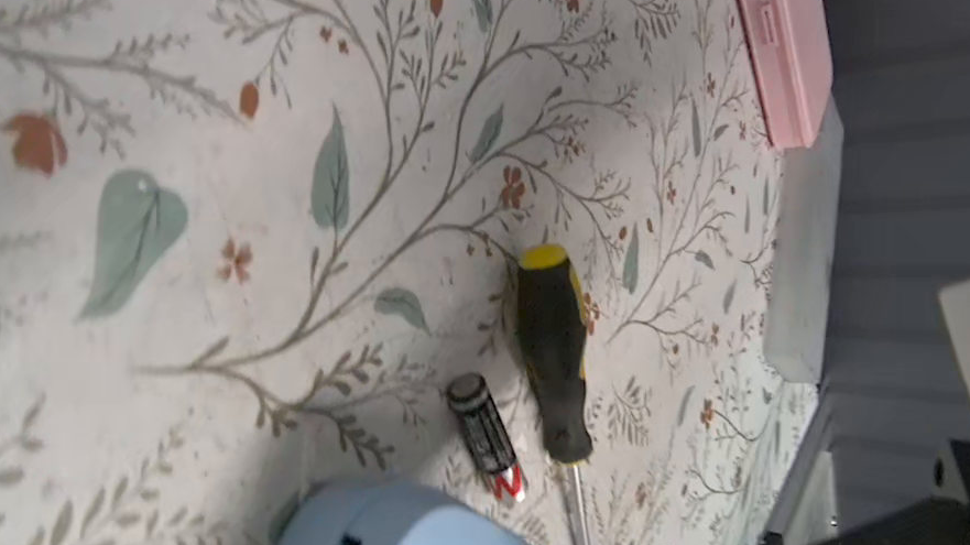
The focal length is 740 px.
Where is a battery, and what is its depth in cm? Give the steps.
Pixel: (469, 398)
Edge pixels: (460, 377), (514, 500)
Size in the image = sqrt((514 - 460)^2 + (500 - 377)^2) = 134 px
Actual size: about 4.7 cm
Distance = focal length * actual size / size in the image = 740 * 4.7 / 134 = 26.0 cm
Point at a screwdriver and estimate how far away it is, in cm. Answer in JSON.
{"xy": [551, 293], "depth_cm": 25.6}
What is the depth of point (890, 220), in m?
0.625
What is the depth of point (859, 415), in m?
0.708
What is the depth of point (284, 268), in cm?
19.1
